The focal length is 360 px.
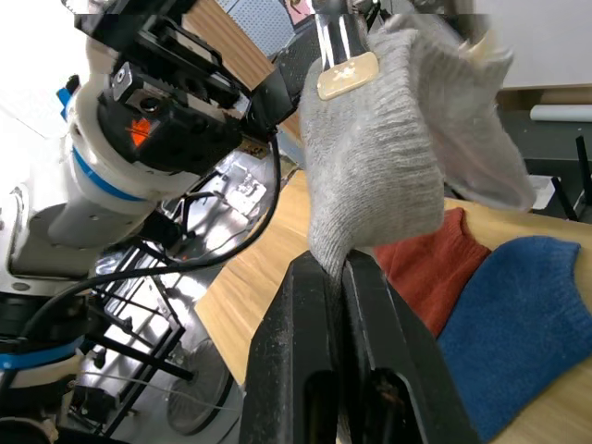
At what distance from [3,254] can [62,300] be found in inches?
1.65

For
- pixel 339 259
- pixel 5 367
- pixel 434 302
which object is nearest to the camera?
pixel 339 259

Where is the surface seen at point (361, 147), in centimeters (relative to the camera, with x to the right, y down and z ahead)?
(1.5, -1.7, 8.7)

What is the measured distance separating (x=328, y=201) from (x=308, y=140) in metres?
0.028

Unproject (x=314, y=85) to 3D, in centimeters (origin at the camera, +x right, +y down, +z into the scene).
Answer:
(0.5, -4.2, 11.2)

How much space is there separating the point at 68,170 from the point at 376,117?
167 mm

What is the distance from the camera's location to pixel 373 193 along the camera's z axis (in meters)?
0.084

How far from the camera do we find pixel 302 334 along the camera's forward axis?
61 mm

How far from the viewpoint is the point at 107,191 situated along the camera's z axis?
182 mm

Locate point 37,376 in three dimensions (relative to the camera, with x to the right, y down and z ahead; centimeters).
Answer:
(-16.3, 9.9, 22.3)

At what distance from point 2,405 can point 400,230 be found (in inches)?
10.36

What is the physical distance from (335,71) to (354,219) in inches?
1.87

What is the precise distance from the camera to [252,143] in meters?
0.185

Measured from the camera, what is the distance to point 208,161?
178 mm

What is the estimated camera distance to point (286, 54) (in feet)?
0.521

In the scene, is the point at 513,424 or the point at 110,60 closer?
the point at 110,60

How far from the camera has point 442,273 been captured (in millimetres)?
309

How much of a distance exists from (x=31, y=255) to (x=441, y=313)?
28.7 centimetres

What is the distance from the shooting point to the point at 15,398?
0.218m

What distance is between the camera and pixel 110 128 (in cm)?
16.8

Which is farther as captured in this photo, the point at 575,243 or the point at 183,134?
the point at 575,243

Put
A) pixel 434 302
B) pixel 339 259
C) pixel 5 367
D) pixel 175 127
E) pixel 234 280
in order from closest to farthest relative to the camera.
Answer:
pixel 339 259
pixel 175 127
pixel 5 367
pixel 434 302
pixel 234 280

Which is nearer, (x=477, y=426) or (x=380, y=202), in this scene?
(x=380, y=202)
